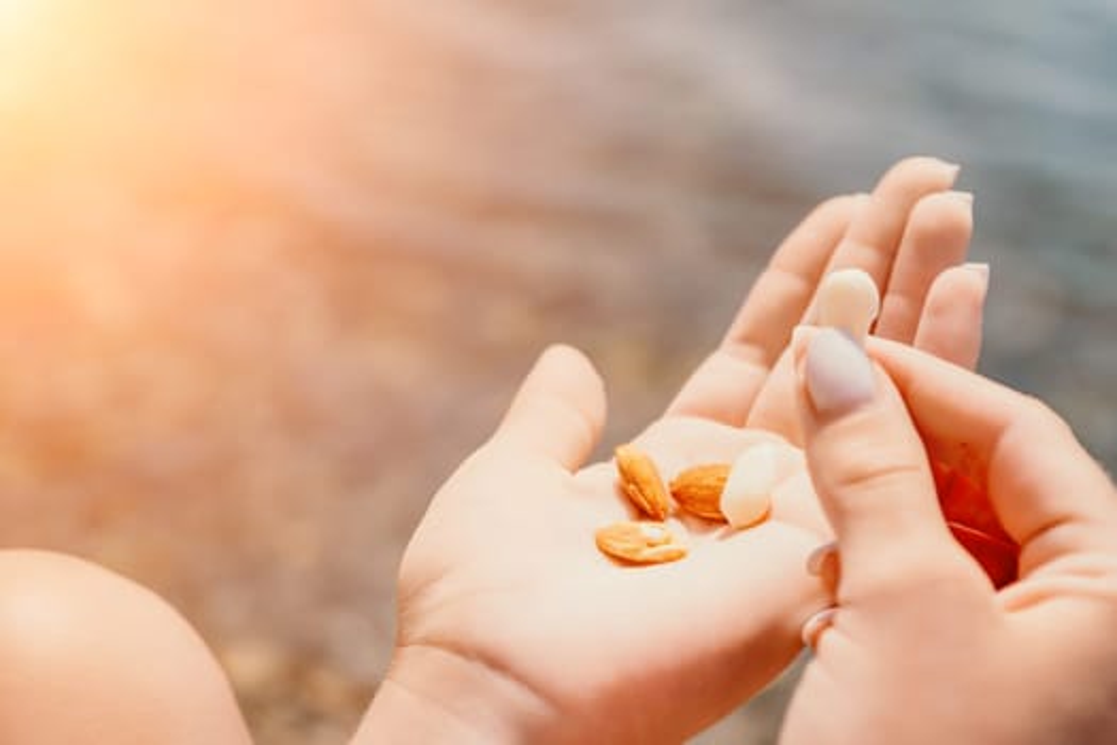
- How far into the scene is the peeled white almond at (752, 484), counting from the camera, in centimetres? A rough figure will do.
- About 48 cm from the camera.
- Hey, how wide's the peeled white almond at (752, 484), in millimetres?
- 11 mm wide.
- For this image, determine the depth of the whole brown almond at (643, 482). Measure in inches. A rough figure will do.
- Roughly 20 in.
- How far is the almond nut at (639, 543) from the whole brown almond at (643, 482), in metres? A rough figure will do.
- It's about 0.03 m.
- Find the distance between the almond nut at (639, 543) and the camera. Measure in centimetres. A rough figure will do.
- Roughly 48 cm from the viewpoint.
